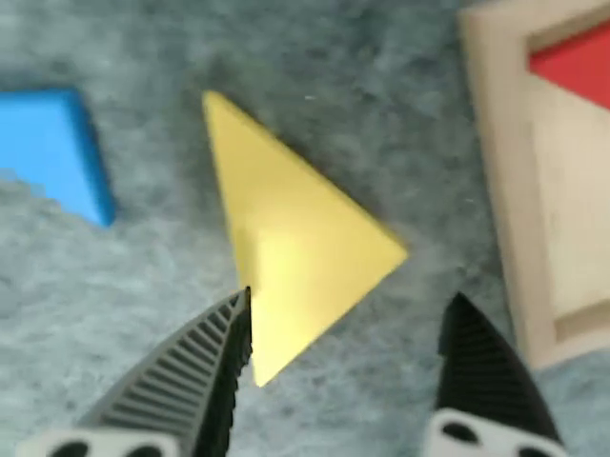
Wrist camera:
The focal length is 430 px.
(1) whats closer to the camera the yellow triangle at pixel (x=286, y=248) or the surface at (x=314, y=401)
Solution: The yellow triangle at pixel (x=286, y=248).
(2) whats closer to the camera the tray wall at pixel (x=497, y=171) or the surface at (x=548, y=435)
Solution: The surface at (x=548, y=435).
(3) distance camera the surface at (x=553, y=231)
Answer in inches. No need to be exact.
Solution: ~5 in.
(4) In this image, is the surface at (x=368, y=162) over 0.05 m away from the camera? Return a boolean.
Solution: True
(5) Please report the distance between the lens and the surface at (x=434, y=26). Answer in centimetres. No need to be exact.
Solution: ~10 cm.
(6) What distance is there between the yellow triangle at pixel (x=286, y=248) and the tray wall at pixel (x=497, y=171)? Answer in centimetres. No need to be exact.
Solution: ~6 cm.
